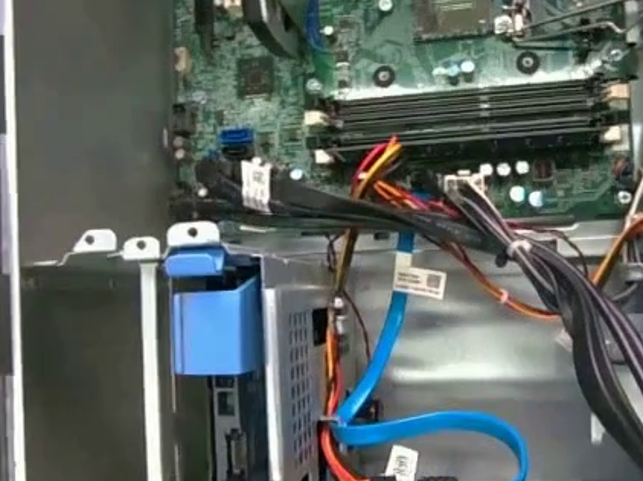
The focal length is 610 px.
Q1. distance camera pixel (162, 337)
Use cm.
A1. 20.0 centimetres from the camera.

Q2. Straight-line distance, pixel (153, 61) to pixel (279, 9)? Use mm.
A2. The distance is about 83 millimetres.

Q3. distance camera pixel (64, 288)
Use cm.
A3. Estimated at 24.8 centimetres.

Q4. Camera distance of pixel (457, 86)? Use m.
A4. The camera is 0.318 metres from pixel (457, 86).

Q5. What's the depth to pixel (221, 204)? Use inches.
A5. About 11.0 inches.

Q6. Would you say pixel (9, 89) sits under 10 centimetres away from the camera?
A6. No

